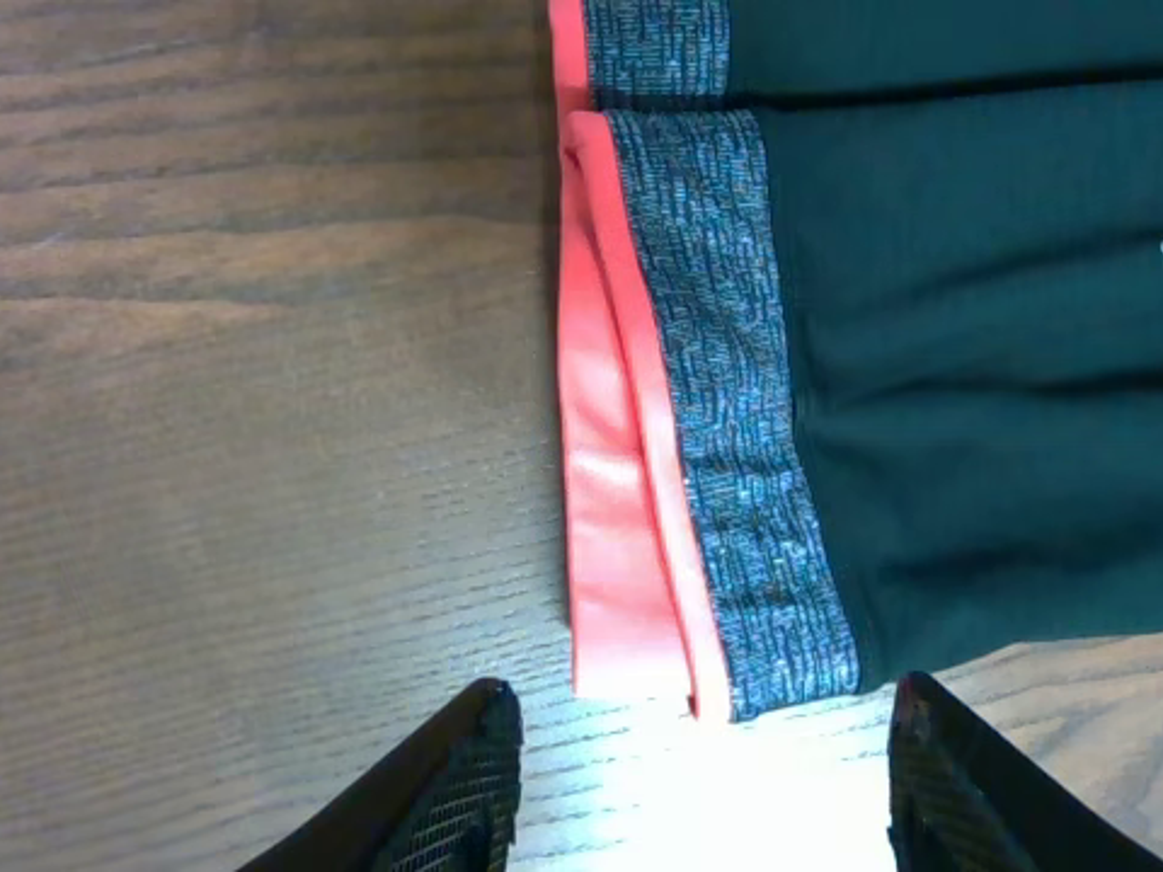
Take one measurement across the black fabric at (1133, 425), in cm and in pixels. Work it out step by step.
Physical size ≈ 16.1 cm
Edge pixels: (1104, 82), (1151, 630)
Size in pixels = √((1151 - 1104)² + (630 - 82)²) = 550 px
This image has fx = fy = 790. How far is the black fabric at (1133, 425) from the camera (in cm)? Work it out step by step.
Depth = focal length × physical size / size in pixels = 790 × 16.1 / 550 = 23.1 cm
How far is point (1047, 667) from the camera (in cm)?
24.9
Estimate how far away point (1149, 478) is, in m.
0.23
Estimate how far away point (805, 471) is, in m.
0.21
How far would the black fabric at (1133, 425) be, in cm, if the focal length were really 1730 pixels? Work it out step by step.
Depth = focal length × physical size / size in pixels = 1730 × 16.1 / 550 = 50.6 cm
